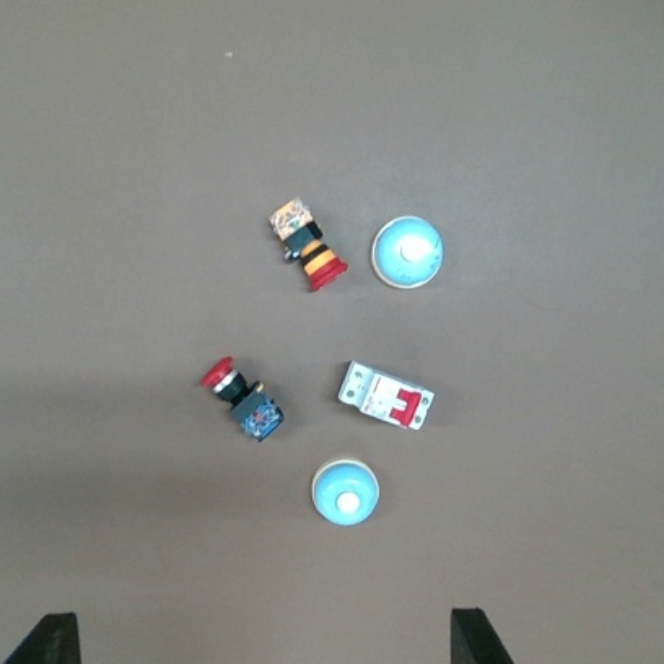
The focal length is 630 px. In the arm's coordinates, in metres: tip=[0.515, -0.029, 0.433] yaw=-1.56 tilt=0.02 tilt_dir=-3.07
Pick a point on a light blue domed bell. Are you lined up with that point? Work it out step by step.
Light blue domed bell: at (406, 248)
Going straight down, the gripper lands at: (290, 395)
Gap right in the image ≈ 0.101 m
Gap up in the image ≈ 0.131 m
Image right, in the arm's axes = (cos(yaw), sin(yaw)) = (cos(-1.56), sin(-1.56)) = (0.011, -1.000)
Image up, in the arm's axes = (-sin(yaw), cos(yaw)) = (1.000, 0.011)
Move = gap right · image right + gap up · image up = 0.101 · (0.011, -1.000) + 0.131 · (1.000, 0.011) = (0.132, -0.100) m
Goal = tip + move = (0.515, -0.029) + (0.132, -0.100) = (0.647, -0.129) m
Length of the move = √(0.132² + (-0.100)²) = 0.166 m
Lined up (within 0.02 m)? 0.166 ≥ 0.02, so no
